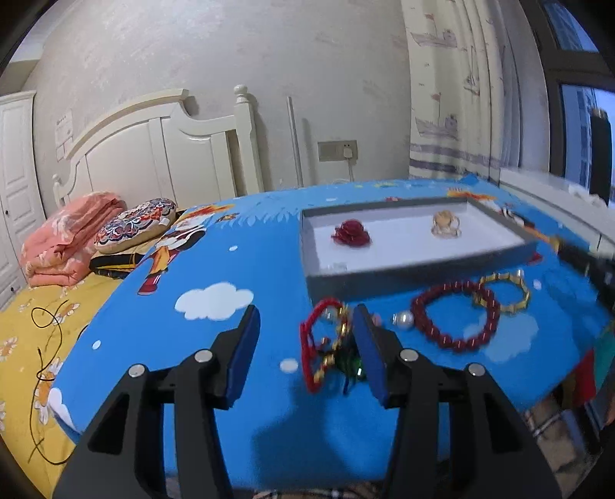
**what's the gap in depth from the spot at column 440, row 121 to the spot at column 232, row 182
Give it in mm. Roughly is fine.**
Approx. 362 millimeters

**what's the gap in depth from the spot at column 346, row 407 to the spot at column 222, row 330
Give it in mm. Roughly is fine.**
Approx. 69 millimeters

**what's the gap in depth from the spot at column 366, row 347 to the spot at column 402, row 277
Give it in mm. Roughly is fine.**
Approx. 100 millimeters

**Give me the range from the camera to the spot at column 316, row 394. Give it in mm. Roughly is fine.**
Approx. 129 millimeters

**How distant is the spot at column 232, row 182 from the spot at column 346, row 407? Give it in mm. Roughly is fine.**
Approx. 1026 millimeters

